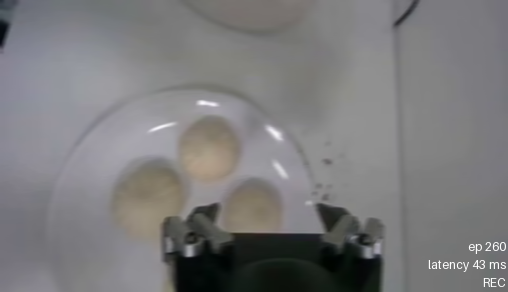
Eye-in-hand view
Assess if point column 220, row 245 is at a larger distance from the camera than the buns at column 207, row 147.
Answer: no
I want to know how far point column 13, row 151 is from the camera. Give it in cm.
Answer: 29.5
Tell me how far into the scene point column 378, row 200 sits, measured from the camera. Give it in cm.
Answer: 40.0
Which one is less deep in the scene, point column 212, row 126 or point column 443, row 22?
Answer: point column 212, row 126
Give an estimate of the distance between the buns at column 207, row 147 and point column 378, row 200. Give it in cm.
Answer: 27.1
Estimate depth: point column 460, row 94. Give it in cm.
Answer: 38.5
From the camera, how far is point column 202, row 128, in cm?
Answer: 34.4
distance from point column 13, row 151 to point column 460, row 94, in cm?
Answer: 59.6
